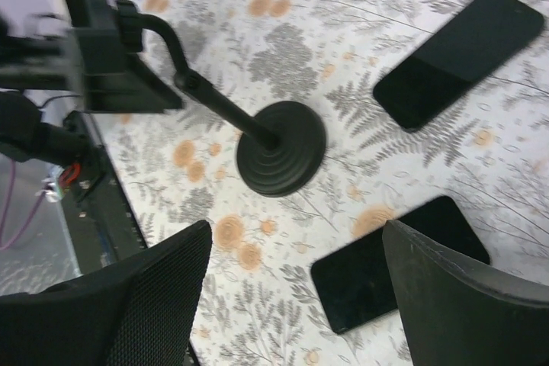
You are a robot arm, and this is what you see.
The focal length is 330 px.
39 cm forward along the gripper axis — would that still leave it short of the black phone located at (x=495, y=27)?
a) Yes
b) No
b)
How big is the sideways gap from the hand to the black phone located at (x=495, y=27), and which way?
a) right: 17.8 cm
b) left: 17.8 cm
a)
